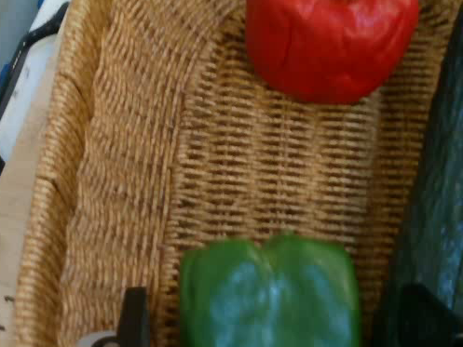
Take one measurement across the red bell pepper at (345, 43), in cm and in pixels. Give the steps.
Real size: about 7.1 cm
Opposite edges: (246, 43), (409, 43)
Size in pixels = 409 - 246 = 163 px
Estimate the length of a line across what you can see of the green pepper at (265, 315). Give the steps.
Real size: about 7.1 cm
Opposite edges: (180, 321), (358, 309)
Size in pixels = sqrt((358 - 180)^2 + (321 - 309)^2) = 178 px
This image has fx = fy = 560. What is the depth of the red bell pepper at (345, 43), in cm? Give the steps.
Depth = focal length * real size / size in pixels = 560 * 7.1 / 163 = 24.4 cm
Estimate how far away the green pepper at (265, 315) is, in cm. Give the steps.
Depth = focal length * real size / size in pixels = 560 * 7.1 / 178 = 22.3 cm
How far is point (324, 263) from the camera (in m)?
0.227
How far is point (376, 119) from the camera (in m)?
0.288
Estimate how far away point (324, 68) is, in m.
0.250
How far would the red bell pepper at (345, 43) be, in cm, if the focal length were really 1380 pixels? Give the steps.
Depth = focal length * real size / size in pixels = 1380 * 7.1 / 163 = 60.1 cm
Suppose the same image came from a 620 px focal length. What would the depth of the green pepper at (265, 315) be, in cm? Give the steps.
Depth = focal length * real size / size in pixels = 620 * 7.1 / 178 = 24.7 cm
